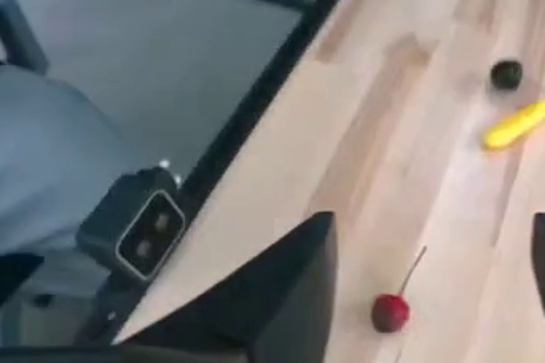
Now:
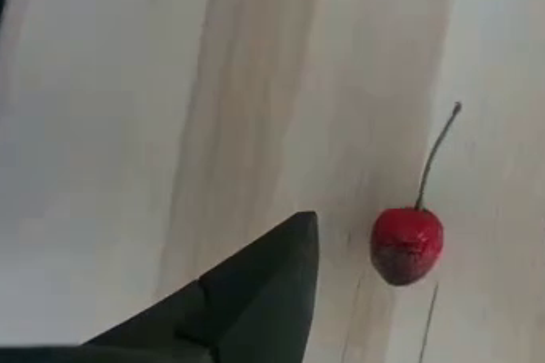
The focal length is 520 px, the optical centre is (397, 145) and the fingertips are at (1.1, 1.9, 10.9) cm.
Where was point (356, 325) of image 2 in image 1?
out of view
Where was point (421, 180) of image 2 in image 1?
[403, 284]
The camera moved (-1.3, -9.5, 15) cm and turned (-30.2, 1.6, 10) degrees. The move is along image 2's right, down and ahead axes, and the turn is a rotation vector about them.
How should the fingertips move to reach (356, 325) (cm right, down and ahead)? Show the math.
In image 1: out of view, so can't triangulate
Depth by eye ≈ 16.1 cm
Right of the camera = (x - centre x) * depth / focal length = (356 - 397) * 16.1 / 520 = -1.3 cm
Down from the camera = (y - centre y) * depth / focal length = (325 - 145) * 16.1 / 520 = 5.6 cm
From the fingertips = (right, down, depth) - fingertips = (-1.3, 5.6, 16.1) - (1.1, 1.9, 10.9) = (-2.4, 3.7, 5.2) cm
Between the fingers? no
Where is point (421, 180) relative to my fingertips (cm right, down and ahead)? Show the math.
In image 1: (403, 284)
Lens distortion: small
Corrected for the turn = (403, 284) rotated by (30.2, -1.6, -10) degrees = (388, 3)
Shift in y = 3 - 180 = -177 px
Pixels from centre = 3 - 145 = -142 px
Depth = (focal length * move down - pixels from centre * move ahead) / shift = (520 * (-9.5) - (-142) * 15) / (-177) = (-4940 - (-2130)) / (-177) = -2810 / (-177) = 15.9 cm
Right of the camera = (x - centre x) * depth / focal length = (421 - 397) * 15.9 / 520 = 0.7 cm
Down from the camera = (y - centre y) * depth / focal length = (180 - 145) * 15.9 / 520 = 1.1 cm
From the fingertips = (right, down, depth) - fingertips = (0.7, 1.1, 15.9) - (1.1, 1.9, 10.9) = (-0.4, -0.8, 5.0) cm
Between the fingers? no
